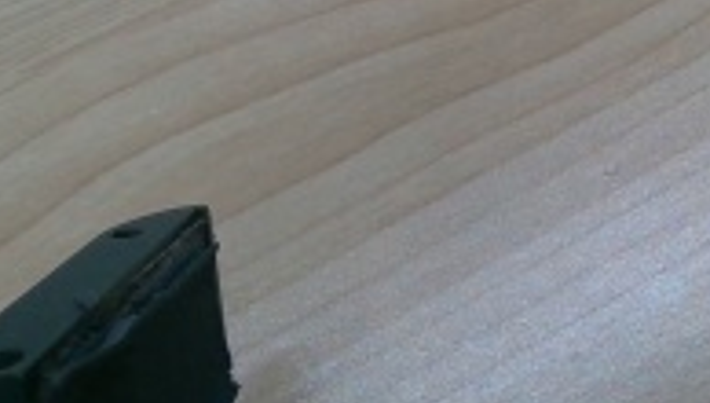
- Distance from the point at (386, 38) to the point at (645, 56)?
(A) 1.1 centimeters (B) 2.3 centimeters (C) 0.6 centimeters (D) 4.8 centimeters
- (D) 4.8 centimeters
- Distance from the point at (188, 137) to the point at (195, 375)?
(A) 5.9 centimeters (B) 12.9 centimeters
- (A) 5.9 centimeters
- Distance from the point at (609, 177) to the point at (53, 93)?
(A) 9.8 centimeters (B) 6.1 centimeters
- (A) 9.8 centimeters
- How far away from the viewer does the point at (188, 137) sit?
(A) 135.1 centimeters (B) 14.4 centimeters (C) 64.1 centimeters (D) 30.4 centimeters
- (B) 14.4 centimeters
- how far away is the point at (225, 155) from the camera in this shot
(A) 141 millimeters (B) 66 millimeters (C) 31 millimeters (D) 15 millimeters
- (A) 141 millimeters
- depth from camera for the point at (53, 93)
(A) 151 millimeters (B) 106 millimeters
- (A) 151 millimeters
